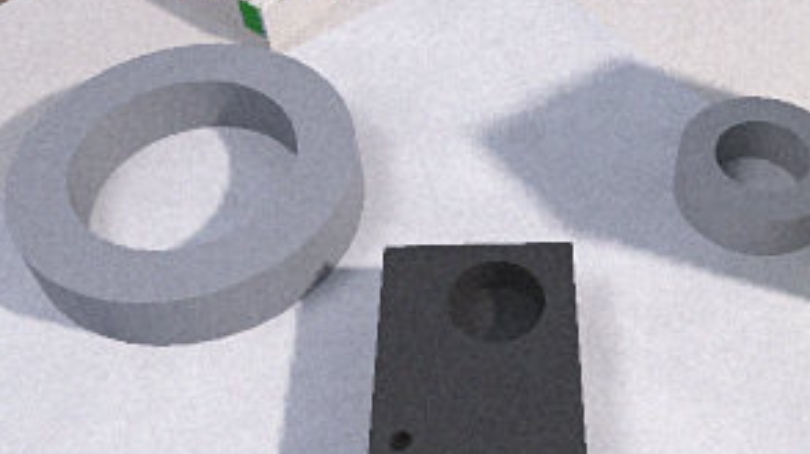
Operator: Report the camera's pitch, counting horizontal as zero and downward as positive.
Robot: 51 deg.
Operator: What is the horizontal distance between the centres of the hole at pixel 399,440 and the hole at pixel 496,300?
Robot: 5.2 centimeters.
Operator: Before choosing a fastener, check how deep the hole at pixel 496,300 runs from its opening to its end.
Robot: 1.4 centimeters.
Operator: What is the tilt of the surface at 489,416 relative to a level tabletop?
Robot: 0 deg.
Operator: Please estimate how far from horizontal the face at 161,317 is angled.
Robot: 90 deg.
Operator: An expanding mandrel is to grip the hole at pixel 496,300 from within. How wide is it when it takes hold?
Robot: 2.9 centimeters.
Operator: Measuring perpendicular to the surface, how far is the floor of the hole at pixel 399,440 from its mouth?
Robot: 0.6 centimeters.
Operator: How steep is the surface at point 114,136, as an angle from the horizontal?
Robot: 90 deg.
